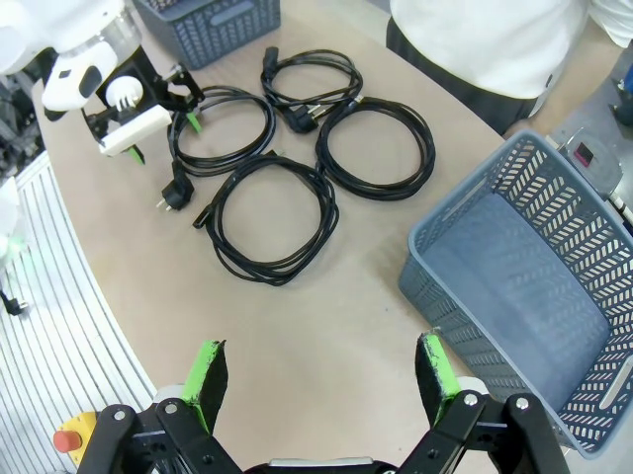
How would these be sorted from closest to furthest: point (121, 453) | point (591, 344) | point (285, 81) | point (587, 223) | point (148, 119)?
point (121, 453) → point (148, 119) → point (587, 223) → point (591, 344) → point (285, 81)

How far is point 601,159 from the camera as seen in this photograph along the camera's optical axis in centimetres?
101.5

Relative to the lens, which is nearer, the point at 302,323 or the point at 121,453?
the point at 121,453

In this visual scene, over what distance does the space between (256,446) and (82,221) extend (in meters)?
0.406

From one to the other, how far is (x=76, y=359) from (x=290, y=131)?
21.61 inches

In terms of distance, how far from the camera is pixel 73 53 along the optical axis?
0.253m

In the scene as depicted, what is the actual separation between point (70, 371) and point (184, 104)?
1.681ft

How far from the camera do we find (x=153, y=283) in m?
0.426

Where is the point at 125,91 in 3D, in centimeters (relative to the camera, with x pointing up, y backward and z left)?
(15.2, -29.6, 19.0)

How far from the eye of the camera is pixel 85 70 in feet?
0.842

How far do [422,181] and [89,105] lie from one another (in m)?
0.610

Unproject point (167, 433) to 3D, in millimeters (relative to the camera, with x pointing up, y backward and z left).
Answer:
(-50, -80, 40)

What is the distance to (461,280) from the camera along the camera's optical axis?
410 millimetres

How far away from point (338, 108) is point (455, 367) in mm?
381

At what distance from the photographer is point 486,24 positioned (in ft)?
1.347

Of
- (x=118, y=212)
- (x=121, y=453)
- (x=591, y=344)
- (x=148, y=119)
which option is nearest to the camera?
(x=121, y=453)

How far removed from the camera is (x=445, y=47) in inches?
19.26

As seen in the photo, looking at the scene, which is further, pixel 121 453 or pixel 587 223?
pixel 587 223

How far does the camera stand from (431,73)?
551 millimetres

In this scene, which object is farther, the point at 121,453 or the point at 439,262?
the point at 439,262

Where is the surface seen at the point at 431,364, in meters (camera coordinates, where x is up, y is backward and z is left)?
(-0.041, -0.111, -0.038)

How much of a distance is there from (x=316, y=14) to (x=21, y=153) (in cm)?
191.5

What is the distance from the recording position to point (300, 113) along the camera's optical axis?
47.1 centimetres
